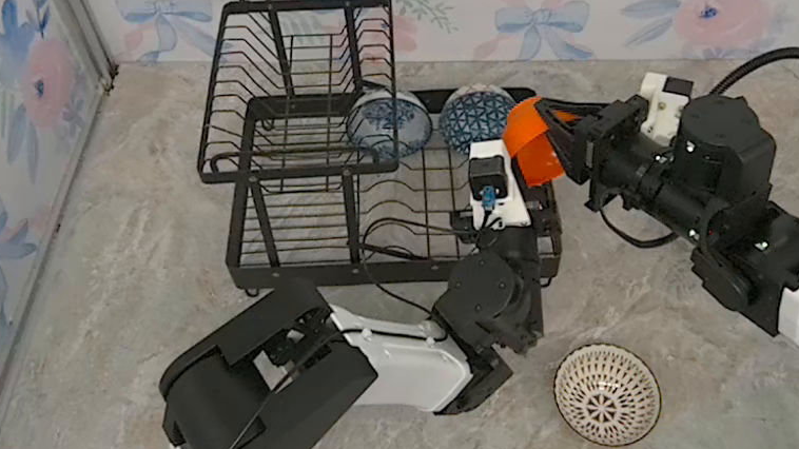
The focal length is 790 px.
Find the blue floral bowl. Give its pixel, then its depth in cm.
(387, 124), 111.4 cm
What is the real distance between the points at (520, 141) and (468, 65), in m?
0.502
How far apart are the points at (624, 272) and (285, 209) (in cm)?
45.5
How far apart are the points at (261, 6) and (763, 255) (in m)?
0.643
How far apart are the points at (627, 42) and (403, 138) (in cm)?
39.9
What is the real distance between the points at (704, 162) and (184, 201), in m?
0.729
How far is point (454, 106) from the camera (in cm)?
109.8
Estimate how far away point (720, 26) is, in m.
1.203
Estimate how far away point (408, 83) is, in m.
1.212
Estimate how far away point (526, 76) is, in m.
1.223
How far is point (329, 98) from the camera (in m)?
0.927
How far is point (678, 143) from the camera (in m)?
0.600
